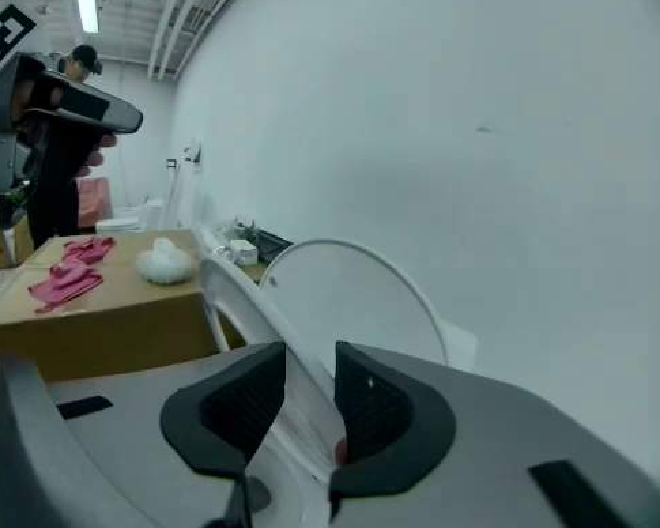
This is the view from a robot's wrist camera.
Not the pixel distance, the real one: how far is the spot at column 214, row 162 from the spot at column 290, row 57? Answer in a sentence. -> distance from the spot at column 214, row 162 to the spot at column 290, row 57 is roughly 74.6 centimetres
Between the lid at column 361, row 291 and the spot at column 455, row 325, which is at greater depth? Answer in a sentence. -> Depth comparison of the lid at column 361, row 291 and the spot at column 455, row 325: the farther is the spot at column 455, row 325.
How far does the spot at column 131, row 178 lie from the point of view of this shot? Answer in a sentence. -> Along the camera's viewing axis, the spot at column 131, row 178 is 183.8 centimetres out.
Could you estimate how far the spot at column 214, row 162 is from the camera? Answer in a sentence. -> In camera coordinates, the spot at column 214, row 162 has a depth of 100.3 centimetres.
What's the camera's distance to the spot at column 267, row 82? Answer in a sentence. -> The distance between the camera and the spot at column 267, row 82 comes out to 61.9 centimetres.
Camera distance of the spot at column 290, row 57? Answer in a sentence. -> The range from the camera to the spot at column 290, row 57 is 52.6 centimetres.
If I'm looking through this camera, how far away is the spot at column 142, row 279? Answer in a sentence. -> Seen from the camera, the spot at column 142, row 279 lies at a depth of 36.0 centimetres.
What's the length of the vector from the lid at column 361, row 291 to the spot at column 142, row 279? Answer in a sentence. -> The distance from the lid at column 361, row 291 to the spot at column 142, row 279 is 47.7 centimetres.
